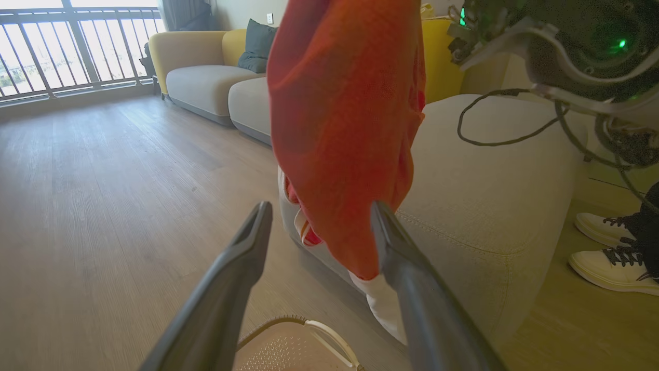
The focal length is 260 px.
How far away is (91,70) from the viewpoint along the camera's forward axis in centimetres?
252.8

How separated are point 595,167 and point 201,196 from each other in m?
1.958

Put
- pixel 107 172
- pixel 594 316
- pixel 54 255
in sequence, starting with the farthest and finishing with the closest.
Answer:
pixel 107 172 → pixel 54 255 → pixel 594 316

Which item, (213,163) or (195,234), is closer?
(195,234)

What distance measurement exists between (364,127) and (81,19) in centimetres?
363.7

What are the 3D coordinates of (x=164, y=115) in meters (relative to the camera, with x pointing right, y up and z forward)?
(-1.418, 0.601, 2.147)

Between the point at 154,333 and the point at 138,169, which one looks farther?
the point at 138,169

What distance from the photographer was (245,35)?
7.076ft

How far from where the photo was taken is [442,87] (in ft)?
4.207

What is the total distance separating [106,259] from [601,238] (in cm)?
165.6

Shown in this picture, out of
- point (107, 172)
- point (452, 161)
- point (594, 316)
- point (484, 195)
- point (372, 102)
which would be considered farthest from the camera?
point (107, 172)

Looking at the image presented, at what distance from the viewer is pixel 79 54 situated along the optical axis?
2406 mm

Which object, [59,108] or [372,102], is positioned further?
[59,108]

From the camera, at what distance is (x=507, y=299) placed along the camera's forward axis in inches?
14.38

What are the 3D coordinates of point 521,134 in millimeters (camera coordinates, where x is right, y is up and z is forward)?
(524, 139, 678)

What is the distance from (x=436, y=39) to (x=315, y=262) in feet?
3.769

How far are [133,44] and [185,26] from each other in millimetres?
597

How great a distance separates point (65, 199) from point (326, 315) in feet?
4.129

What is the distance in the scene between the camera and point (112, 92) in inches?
104.95

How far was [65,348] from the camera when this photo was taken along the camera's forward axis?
1.809ft

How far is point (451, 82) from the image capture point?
130.0 cm

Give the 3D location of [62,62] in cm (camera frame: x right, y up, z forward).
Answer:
(-266.0, 122.3, 234.2)

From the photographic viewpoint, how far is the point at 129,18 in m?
2.560
